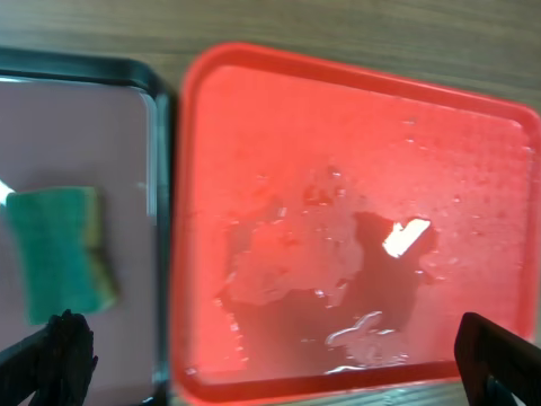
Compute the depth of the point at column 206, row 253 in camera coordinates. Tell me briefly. Looks like 30.4 cm.
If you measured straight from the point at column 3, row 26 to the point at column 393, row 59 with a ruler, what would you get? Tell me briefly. Around 32.6 cm, point to point.
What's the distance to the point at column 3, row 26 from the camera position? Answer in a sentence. The depth is 25.8 cm.
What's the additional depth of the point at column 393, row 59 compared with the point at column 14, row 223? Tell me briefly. About 11.9 cm.
